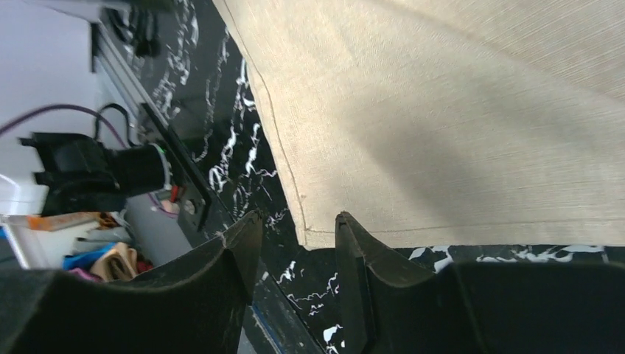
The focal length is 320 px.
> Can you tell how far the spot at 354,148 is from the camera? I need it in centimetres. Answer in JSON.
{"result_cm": 20.3}
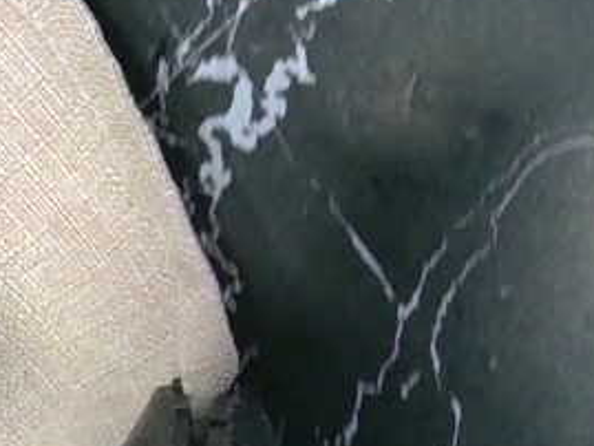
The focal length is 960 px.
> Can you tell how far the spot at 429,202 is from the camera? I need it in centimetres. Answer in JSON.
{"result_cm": 14.6}
